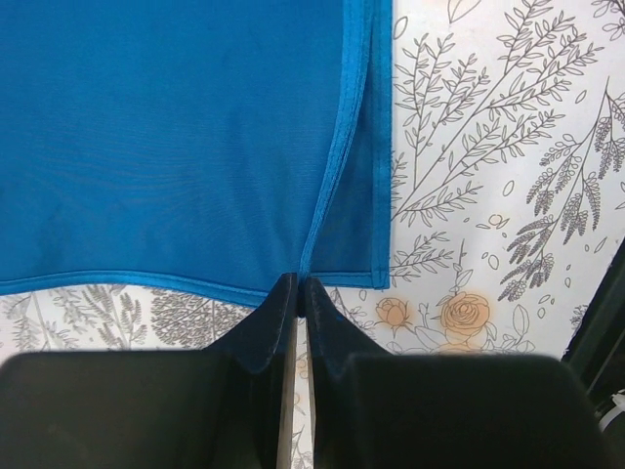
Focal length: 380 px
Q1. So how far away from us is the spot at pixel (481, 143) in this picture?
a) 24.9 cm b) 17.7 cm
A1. b)

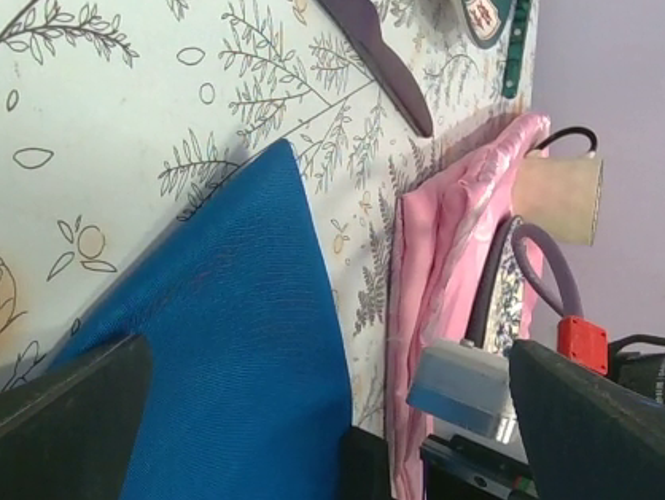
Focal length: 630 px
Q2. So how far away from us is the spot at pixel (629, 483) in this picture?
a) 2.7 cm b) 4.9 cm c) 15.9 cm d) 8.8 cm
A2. d)

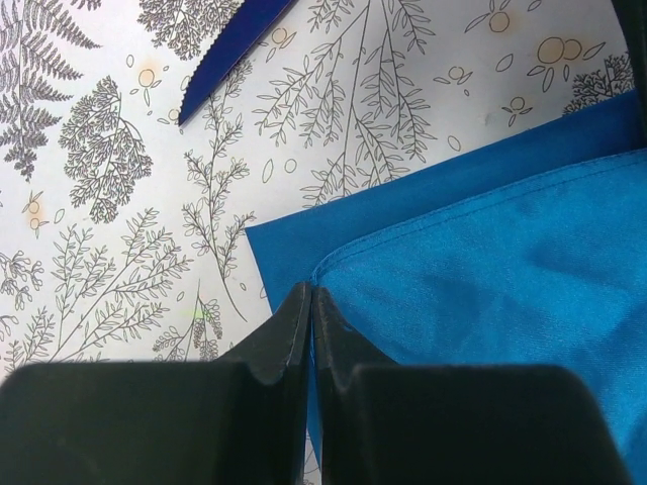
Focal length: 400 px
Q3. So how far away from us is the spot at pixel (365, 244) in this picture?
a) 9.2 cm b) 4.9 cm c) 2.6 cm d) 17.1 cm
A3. d)

